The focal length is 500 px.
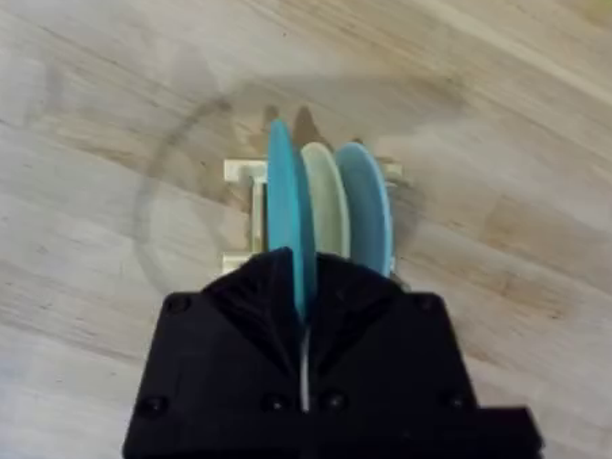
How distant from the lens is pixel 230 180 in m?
0.34

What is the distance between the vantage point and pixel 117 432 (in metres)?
0.37

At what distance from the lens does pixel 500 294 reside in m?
0.41

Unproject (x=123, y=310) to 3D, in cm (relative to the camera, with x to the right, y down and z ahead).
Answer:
(-13.2, 5.9, 35.7)

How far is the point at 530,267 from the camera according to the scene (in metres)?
0.40

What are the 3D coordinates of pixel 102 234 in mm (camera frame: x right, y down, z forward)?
(-143, 4, 345)

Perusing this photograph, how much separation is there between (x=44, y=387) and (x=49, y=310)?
0.06 m

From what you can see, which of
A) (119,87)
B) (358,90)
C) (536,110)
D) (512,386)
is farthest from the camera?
(512,386)

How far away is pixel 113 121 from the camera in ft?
1.09

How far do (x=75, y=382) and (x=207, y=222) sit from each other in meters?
0.15

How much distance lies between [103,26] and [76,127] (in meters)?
0.07

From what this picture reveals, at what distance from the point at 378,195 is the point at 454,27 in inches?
6.99

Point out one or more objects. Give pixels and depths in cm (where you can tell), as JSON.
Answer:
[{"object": "small light-wood dish rack", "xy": [243, 171], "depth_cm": 33.5}, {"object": "small round teal plastic plate", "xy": [285, 207]}, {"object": "pale yellow plate", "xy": [321, 197]}, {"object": "sky-blue plate", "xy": [364, 207], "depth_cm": 26.6}]

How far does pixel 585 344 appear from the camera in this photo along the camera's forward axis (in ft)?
1.40

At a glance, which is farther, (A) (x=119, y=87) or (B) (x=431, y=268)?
(B) (x=431, y=268)

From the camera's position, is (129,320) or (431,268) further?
(431,268)

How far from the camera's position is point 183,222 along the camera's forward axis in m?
0.35

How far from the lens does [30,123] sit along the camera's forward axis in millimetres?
324
